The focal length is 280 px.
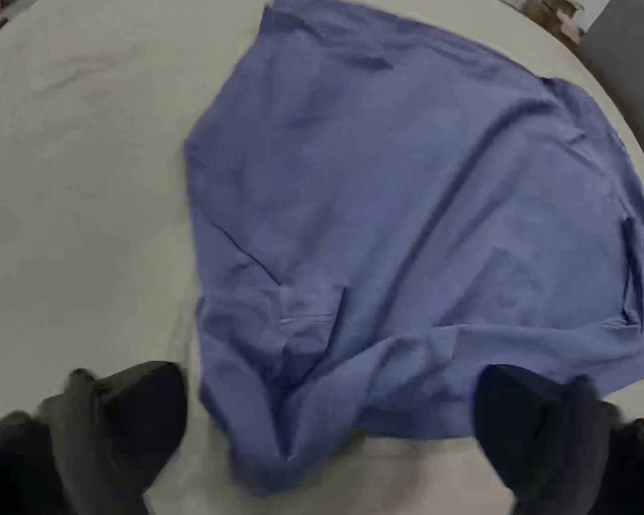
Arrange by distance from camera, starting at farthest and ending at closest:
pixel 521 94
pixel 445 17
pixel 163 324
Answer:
pixel 445 17
pixel 521 94
pixel 163 324

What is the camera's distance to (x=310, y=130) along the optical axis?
0.190m

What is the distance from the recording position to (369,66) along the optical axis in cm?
22.0

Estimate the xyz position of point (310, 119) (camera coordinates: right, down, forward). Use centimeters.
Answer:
(-0.9, -10.1, 19.1)

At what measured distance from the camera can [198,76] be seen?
0.187m

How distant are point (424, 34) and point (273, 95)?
24.0cm

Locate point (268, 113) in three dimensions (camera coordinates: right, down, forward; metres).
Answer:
(-0.040, -0.104, 0.183)

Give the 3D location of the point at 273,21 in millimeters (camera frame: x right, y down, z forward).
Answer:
(-55, -249, 225)

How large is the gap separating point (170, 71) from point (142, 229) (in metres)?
0.149

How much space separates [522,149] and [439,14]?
333mm

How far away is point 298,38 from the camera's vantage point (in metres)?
0.221

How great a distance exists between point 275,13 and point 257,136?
0.643ft

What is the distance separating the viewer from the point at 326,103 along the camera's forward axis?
0.648 ft

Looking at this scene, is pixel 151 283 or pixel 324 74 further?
pixel 324 74

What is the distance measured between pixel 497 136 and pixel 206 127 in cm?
25.8

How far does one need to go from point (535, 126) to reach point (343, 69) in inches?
9.21

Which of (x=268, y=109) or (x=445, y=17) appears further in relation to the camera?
(x=445, y=17)

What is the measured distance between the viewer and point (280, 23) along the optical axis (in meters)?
0.227

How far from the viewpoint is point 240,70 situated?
7.56 inches

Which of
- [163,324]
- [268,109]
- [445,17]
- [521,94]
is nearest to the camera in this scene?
[163,324]

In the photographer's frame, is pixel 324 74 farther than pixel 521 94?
No

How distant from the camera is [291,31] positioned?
0.225 meters

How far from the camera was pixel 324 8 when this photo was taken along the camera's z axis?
0.841ft
